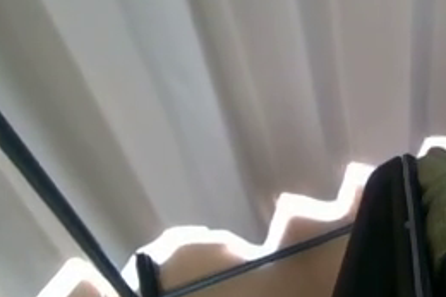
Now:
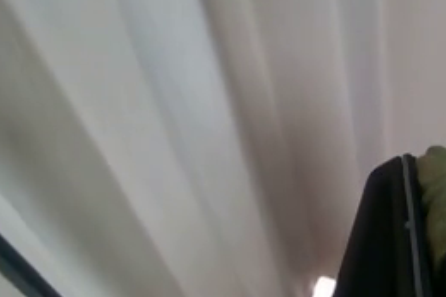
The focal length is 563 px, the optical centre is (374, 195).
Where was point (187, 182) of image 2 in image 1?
[144, 67]
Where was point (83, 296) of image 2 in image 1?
hidden
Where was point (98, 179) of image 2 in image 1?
[58, 60]
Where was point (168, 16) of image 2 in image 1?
out of view
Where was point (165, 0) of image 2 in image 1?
out of view
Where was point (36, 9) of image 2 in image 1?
out of view
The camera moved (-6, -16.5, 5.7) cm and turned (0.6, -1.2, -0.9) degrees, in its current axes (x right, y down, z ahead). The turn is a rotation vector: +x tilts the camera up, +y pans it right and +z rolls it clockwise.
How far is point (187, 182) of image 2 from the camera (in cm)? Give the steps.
In image 1: (144, 67)
Lens distortion: small
With the camera's turn undone = (144, 67) rotated by (-0.6, 1.2, 0.9) degrees = (160, 71)
Disparity in y = 71 - 182 = -111 px
Pixels from centre = 71 - 195 = -124 px
Depth = (focal length · move down - pixels from centre · move ahead) / disparity = (563 · (-16.5) - (-124) · 5.7) / (-111) = (-9289.5 - (-706.8)) / (-111) = -8582.7 / (-111) = 77.3 cm
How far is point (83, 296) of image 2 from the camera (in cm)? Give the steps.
In image 1: hidden, so can't triangulate
Estimated depth ≈ 81.9 cm
